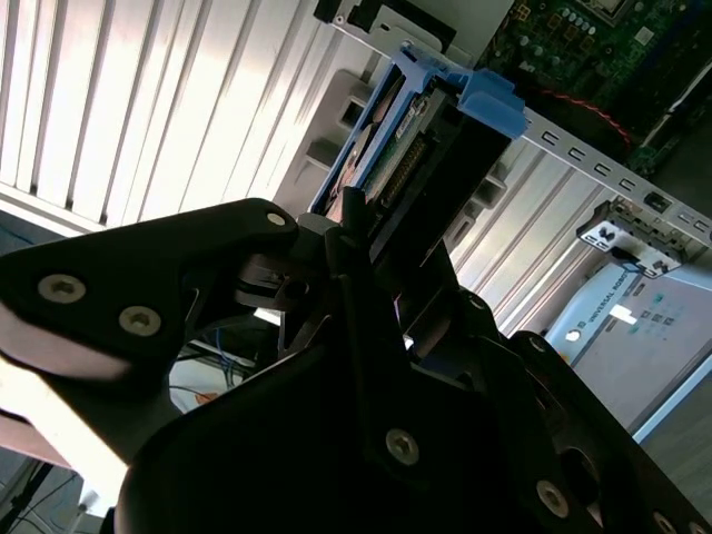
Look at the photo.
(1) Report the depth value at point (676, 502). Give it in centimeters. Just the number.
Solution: 8.5
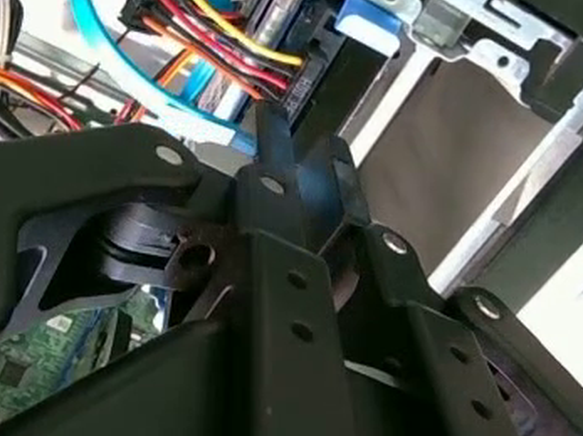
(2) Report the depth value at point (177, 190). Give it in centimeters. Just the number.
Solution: 10.8
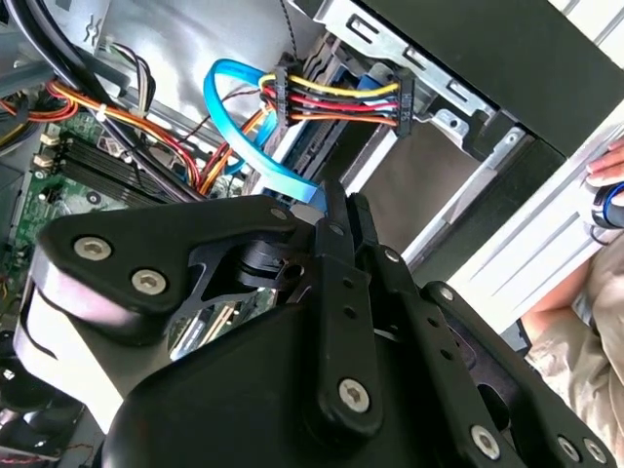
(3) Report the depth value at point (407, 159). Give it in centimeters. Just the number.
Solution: 28.7
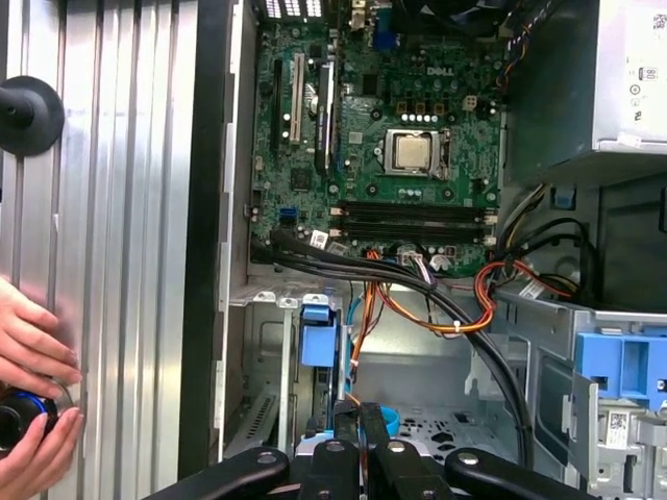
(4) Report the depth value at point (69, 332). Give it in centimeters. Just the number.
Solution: 43.5
